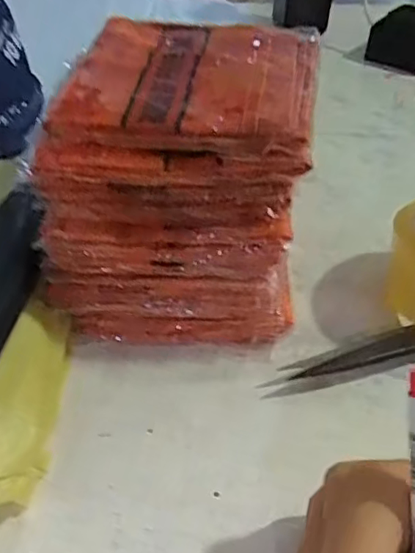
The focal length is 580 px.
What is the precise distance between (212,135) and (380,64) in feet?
1.510

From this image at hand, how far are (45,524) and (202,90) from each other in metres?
0.223

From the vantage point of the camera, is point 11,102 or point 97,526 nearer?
point 97,526

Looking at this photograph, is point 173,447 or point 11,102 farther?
point 11,102

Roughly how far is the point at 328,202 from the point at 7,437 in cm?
29.8

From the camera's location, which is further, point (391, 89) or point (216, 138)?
point (391, 89)

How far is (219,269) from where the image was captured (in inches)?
12.15

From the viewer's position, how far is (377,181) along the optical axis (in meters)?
0.495

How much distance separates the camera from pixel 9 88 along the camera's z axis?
1.494ft

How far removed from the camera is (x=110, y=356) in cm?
33.3

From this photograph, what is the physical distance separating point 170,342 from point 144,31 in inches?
7.08

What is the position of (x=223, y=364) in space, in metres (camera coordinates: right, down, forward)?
(0.009, 0.051, 0.336)

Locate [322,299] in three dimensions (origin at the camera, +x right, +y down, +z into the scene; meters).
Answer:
(0.073, 0.016, 0.381)

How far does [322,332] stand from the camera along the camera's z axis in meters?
0.356

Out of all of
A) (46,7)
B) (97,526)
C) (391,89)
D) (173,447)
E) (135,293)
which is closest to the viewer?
(97,526)

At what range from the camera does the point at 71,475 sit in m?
0.273

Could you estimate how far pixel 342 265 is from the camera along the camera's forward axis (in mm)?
407

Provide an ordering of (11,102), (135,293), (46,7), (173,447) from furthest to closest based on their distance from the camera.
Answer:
1. (46,7)
2. (11,102)
3. (135,293)
4. (173,447)

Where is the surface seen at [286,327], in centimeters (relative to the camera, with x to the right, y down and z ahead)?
(4.5, 3.0, 33.5)

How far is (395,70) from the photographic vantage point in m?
0.650

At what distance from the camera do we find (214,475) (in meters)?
0.279

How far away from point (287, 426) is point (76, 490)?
4.47 inches

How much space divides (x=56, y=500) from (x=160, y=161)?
167mm
